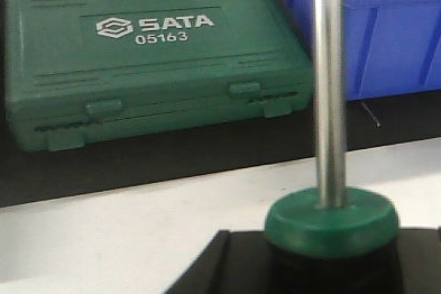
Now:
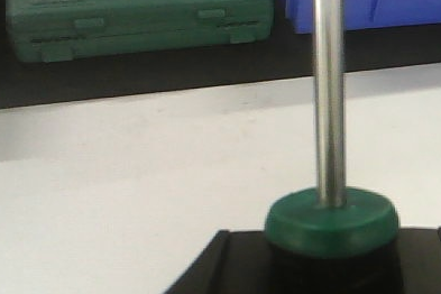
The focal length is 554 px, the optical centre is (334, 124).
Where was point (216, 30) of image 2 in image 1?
[248, 104]
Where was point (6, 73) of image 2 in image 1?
[5, 165]
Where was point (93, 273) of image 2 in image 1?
out of view
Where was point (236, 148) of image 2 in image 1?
hidden
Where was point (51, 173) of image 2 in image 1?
out of view
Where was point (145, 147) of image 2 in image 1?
[169, 255]
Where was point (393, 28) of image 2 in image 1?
out of view
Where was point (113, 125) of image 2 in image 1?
[132, 225]
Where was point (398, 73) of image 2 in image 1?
out of view
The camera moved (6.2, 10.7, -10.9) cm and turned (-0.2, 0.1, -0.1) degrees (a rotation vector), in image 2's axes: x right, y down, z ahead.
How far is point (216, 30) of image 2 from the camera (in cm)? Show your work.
In image 1: (248, 104)
Lens distortion: small
Corrected for the turn = (248, 104) rotated by (0.2, -0.1, 0.1) degrees = (247, 102)
Disparity in y = 102 - 30 = 72 px
Pixels from centre = 102 - 124 = -22 px
Depth = (focal length * move down - pixels from centre * move ahead) / disparity = (554 * 10.7 - (-22) * (-10.9)) / 72 = (5927.8 - 239.8) / 72 = 5688 / 72 = 79.0 cm
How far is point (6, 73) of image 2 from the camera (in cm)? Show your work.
In image 1: (5, 165)
Lens distortion: small
Corrected for the turn = (5, 165) rotated by (0.2, -0.1, 0.1) degrees = (4, 163)
Disparity in y = 163 - 73 = 90 px
Pixels from centre = 163 - 124 = 39 px
Depth = (focal length * move down - pixels from centre * move ahead) / disparity = (554 * 10.7 - 39 * (-10.9)) / 90 = (5927.8 - (-425.1)) / 90 = 6352.9 / 90 = 70.6 cm
